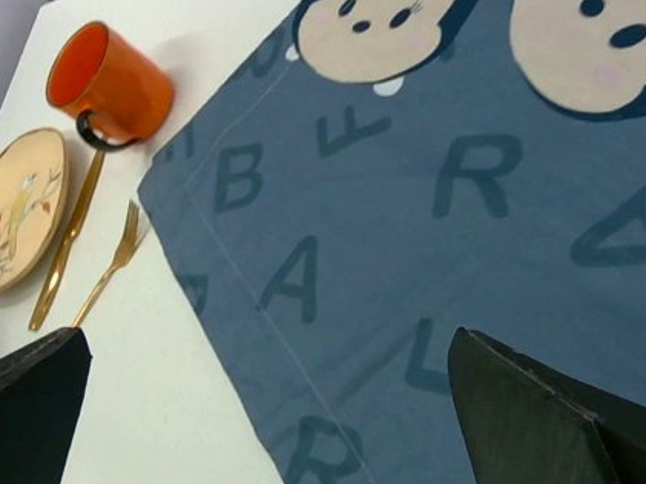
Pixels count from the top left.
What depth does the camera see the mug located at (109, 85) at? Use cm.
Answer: 52.4 centimetres.
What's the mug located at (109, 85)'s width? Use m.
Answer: 0.118 metres.
